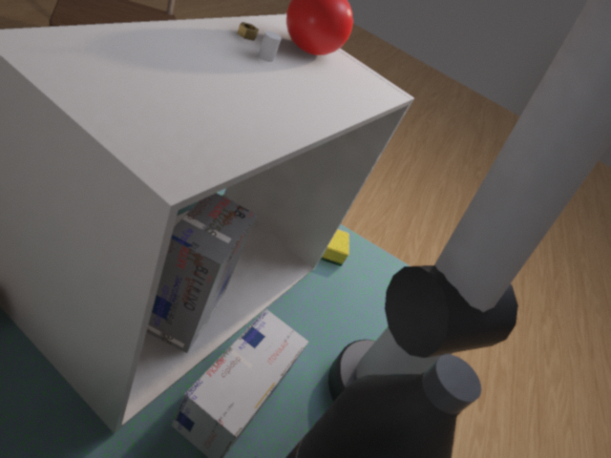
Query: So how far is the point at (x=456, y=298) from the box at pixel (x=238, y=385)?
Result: 23.8 cm
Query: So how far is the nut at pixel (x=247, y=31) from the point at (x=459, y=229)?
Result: 29.8 cm
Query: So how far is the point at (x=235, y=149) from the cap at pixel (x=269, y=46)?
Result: 17.4 cm
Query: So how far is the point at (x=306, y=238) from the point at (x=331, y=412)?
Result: 41.4 cm
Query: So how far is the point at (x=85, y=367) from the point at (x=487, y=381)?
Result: 169.3 cm
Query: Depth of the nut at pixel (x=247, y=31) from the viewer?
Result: 48.2 cm
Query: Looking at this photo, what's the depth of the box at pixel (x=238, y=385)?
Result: 47.6 cm
